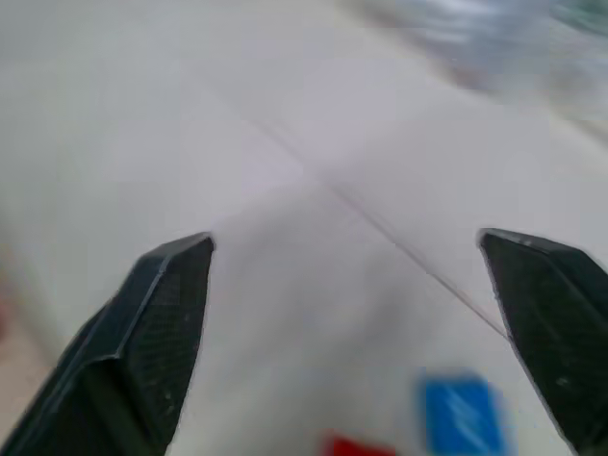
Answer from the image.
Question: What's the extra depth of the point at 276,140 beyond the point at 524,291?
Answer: 0.15 m.

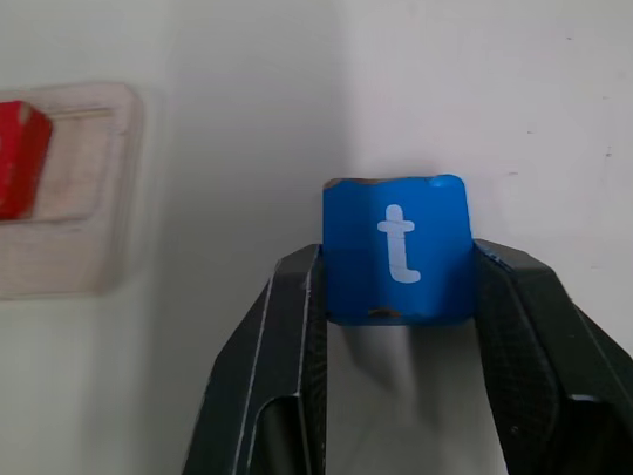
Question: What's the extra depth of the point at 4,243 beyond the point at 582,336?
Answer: 0.05 m.

